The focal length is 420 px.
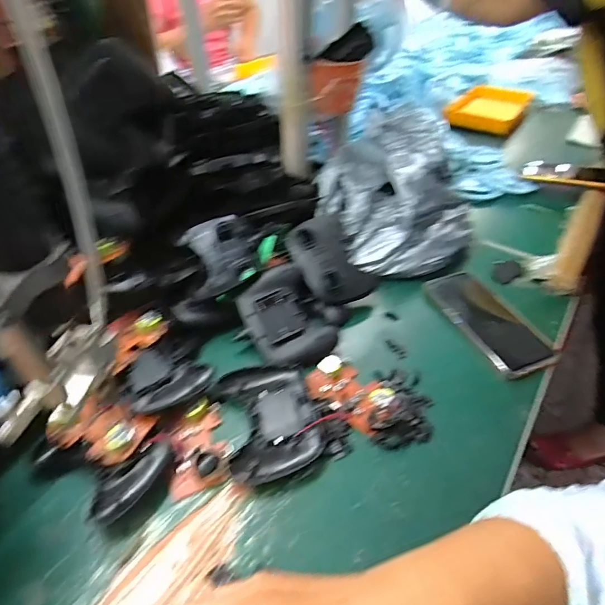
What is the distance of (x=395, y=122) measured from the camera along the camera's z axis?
0.587 metres

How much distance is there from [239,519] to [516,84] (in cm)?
144.6

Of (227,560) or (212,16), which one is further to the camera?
(212,16)

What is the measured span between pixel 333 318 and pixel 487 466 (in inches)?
9.17

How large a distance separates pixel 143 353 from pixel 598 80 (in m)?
0.879

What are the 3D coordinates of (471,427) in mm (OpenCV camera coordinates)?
(165, 123, 409)

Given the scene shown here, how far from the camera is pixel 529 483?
1142 mm

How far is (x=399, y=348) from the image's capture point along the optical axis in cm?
48.1

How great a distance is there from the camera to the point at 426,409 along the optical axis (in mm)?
420

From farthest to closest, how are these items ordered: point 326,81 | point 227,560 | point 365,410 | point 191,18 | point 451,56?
point 451,56 > point 191,18 > point 326,81 > point 365,410 > point 227,560

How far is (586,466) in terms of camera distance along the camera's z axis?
1.150 metres

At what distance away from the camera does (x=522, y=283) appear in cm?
57.4

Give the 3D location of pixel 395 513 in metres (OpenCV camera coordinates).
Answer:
(0.079, 0.180, 0.357)

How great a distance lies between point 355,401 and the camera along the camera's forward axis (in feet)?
1.391

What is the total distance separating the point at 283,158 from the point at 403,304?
0.292 meters

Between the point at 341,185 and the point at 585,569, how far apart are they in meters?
0.499

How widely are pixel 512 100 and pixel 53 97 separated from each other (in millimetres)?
1118

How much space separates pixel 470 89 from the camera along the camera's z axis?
111.3cm

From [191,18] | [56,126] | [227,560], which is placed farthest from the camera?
[191,18]

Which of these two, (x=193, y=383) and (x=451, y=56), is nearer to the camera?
(x=193, y=383)

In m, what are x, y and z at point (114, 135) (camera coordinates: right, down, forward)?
(-0.202, -0.179, 0.448)

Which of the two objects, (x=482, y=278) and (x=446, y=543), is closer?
(x=446, y=543)

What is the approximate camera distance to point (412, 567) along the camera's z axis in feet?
0.673
